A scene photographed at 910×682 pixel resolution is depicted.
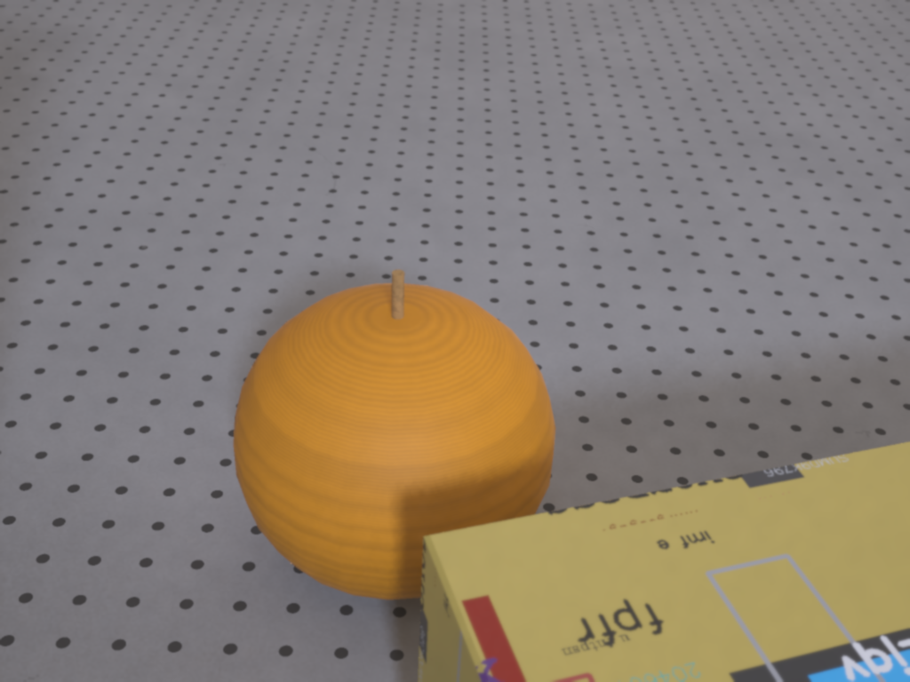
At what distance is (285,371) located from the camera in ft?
0.701

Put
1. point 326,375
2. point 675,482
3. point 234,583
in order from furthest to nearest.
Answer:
point 675,482 > point 234,583 > point 326,375

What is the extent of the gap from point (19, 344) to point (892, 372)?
254mm

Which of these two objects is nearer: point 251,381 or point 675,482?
point 251,381

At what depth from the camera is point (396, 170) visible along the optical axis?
1.360ft

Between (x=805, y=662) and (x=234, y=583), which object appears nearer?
(x=805, y=662)

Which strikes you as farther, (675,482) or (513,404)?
(675,482)

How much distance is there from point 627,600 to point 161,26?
45.6 cm

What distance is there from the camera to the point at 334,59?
507mm

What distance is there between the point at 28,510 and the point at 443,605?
139 mm

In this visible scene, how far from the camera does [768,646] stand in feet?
0.498

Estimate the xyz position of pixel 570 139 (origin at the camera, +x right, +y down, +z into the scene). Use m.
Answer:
(0.047, -0.083, 0.445)

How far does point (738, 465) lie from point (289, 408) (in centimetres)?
13.0

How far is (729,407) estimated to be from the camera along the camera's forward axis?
303 mm

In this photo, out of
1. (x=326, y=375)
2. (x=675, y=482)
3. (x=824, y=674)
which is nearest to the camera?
(x=824, y=674)

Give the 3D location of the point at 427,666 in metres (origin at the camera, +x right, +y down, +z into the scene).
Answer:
(-0.005, 0.054, 0.179)

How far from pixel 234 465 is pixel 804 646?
0.161m

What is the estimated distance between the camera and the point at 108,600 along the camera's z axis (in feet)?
0.775

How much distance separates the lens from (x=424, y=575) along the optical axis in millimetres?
171

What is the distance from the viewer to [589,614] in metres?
0.155

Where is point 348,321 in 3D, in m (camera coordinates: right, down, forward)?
(-0.021, -0.004, 0.217)

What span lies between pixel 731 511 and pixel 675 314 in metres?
0.172

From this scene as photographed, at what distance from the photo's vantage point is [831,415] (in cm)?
30.2
